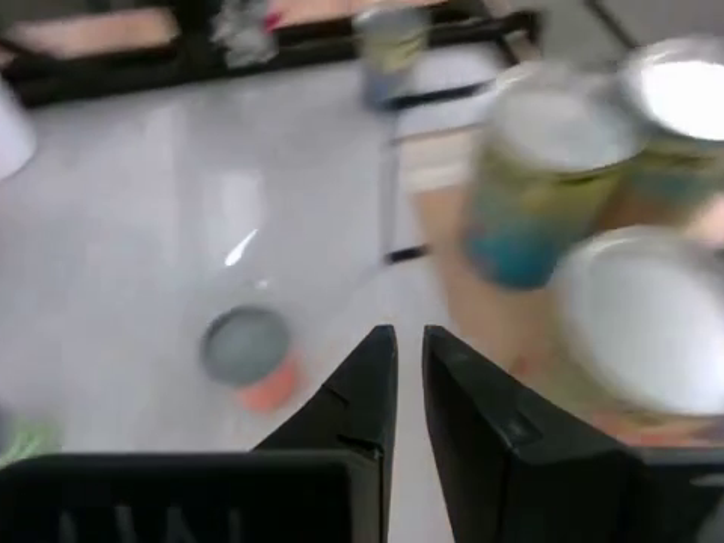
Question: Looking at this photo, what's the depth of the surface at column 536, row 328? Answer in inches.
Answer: Estimated at 10 inches.

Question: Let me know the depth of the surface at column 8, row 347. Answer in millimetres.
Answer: I'd estimate 428 millimetres.

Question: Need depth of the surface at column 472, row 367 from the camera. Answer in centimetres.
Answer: I'd estimate 8 centimetres.

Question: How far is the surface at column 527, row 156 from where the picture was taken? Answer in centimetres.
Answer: Its depth is about 20 centimetres.

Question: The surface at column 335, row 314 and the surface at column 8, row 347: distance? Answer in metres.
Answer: ~0.28 metres

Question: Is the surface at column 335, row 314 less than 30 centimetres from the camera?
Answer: no

